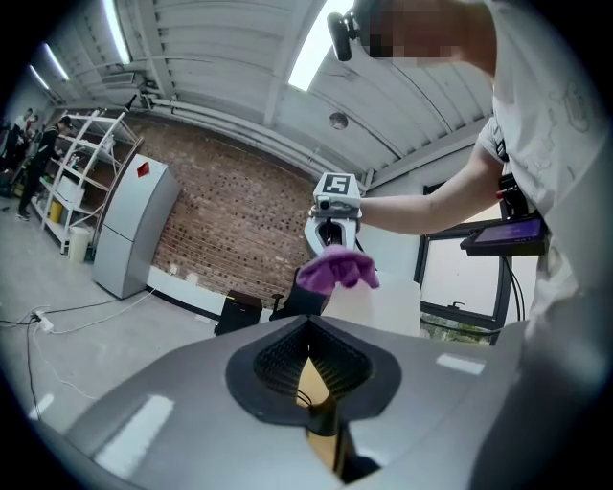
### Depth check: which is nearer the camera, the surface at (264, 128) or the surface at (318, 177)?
surface at (264, 128)

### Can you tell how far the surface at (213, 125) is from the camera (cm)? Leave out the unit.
155

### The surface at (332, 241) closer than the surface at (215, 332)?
yes

